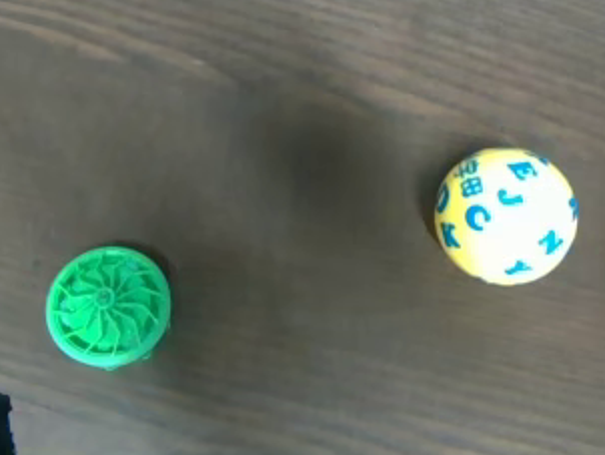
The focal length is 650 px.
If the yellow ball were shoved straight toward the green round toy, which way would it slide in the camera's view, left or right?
Left.

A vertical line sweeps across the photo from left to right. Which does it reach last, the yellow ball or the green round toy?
The yellow ball.

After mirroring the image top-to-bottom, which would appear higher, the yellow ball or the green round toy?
The green round toy.

